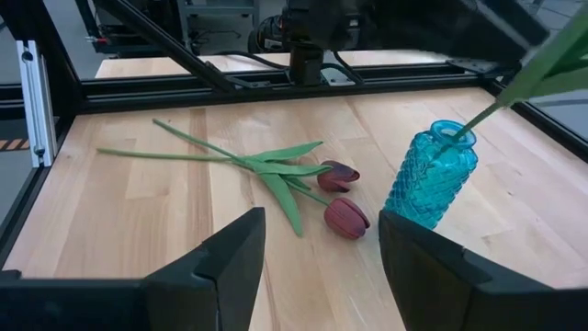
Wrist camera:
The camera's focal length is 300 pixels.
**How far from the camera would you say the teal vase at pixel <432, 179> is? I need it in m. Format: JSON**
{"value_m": 0.248}

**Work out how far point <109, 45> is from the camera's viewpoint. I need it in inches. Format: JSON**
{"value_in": 84.8}

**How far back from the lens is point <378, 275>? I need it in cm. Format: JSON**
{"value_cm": 28.5}

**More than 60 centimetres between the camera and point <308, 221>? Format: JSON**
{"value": false}

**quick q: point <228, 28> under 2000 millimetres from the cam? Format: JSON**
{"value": false}

